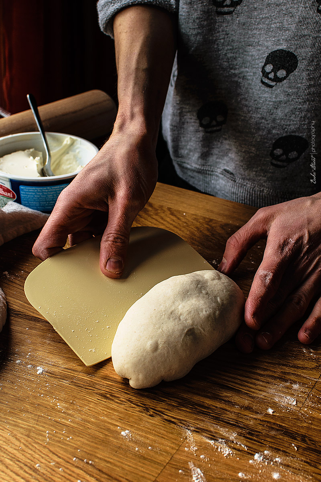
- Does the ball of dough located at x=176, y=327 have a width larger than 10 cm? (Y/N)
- N.
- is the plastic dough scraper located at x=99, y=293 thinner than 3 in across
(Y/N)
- N.
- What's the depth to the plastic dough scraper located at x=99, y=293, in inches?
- The depth is 18.6 in.
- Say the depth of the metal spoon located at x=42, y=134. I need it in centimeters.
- Approximately 60.9 cm.
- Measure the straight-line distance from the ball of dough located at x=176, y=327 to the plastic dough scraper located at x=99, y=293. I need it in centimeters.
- Around 7.3 cm.
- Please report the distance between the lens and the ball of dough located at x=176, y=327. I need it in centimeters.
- Depth: 43.7 cm.
